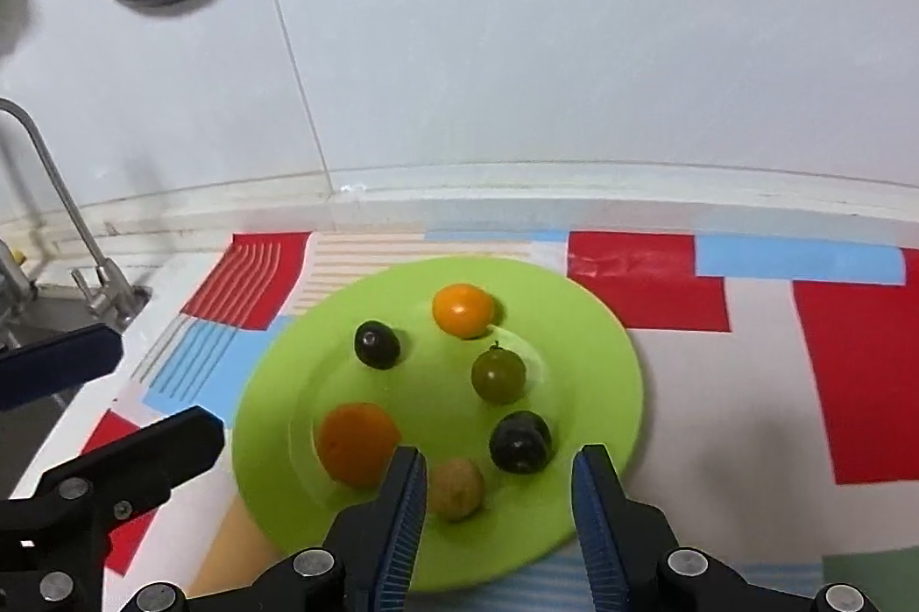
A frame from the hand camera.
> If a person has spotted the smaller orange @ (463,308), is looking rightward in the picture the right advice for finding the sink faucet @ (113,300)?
No.
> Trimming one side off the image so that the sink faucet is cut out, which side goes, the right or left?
Left.
